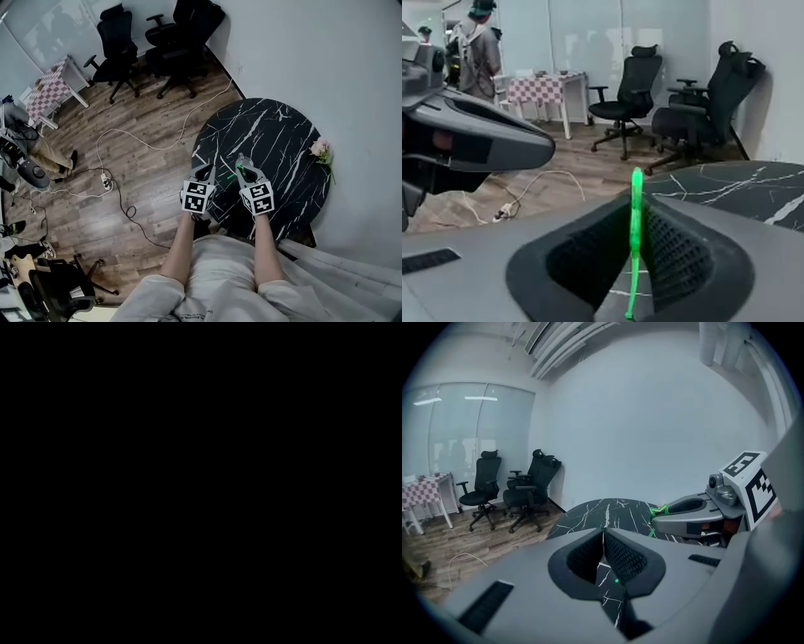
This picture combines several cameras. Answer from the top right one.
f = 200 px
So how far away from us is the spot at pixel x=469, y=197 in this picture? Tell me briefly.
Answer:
The distance between the lens and the spot at pixel x=469, y=197 is 1851 millimetres.
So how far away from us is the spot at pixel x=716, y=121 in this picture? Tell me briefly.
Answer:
The distance between the lens and the spot at pixel x=716, y=121 is 1391 millimetres.
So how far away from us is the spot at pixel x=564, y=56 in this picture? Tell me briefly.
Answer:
The distance between the lens and the spot at pixel x=564, y=56 is 2649 millimetres.
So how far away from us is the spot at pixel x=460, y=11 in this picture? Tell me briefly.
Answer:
The distance between the lens and the spot at pixel x=460, y=11 is 2867 millimetres.
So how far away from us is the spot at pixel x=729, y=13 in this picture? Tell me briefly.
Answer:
The distance between the lens and the spot at pixel x=729, y=13 is 1563 millimetres.
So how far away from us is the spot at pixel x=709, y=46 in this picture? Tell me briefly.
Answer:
The distance between the lens and the spot at pixel x=709, y=46 is 1894 millimetres.
